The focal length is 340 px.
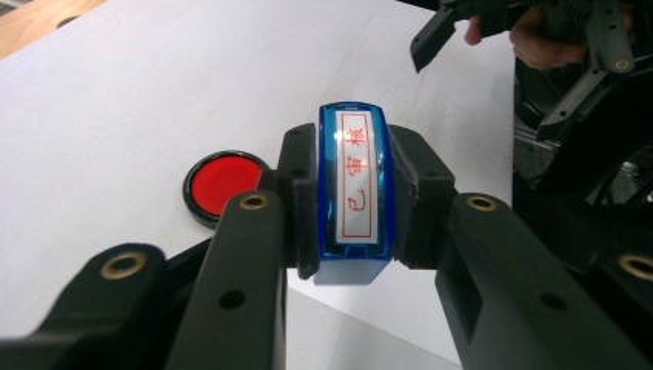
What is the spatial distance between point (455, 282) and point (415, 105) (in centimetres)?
30.4

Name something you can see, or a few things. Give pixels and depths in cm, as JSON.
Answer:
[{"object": "blue stamp", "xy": [354, 191], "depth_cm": 10.0}]

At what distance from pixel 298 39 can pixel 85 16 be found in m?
0.245

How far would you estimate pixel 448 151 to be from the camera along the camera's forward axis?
323 mm

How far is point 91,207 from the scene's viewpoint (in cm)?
24.5

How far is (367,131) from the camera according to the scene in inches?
4.15

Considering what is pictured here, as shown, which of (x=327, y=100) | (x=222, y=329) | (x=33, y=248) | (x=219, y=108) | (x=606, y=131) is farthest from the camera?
(x=606, y=131)

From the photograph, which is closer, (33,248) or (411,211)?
(411,211)

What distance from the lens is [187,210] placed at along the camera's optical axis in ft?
0.832

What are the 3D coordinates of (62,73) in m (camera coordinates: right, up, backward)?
(-0.257, 0.109, -0.322)

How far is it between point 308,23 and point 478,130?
247 mm

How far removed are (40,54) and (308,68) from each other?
27.0 centimetres

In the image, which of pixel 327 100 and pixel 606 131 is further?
pixel 606 131

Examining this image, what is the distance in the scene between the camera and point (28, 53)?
0.333 metres

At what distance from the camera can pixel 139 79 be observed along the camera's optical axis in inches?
12.99

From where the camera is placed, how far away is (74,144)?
276 mm

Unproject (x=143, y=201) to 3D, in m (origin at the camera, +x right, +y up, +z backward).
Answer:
(-0.139, -0.012, -0.254)

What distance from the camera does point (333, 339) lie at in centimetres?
21.3
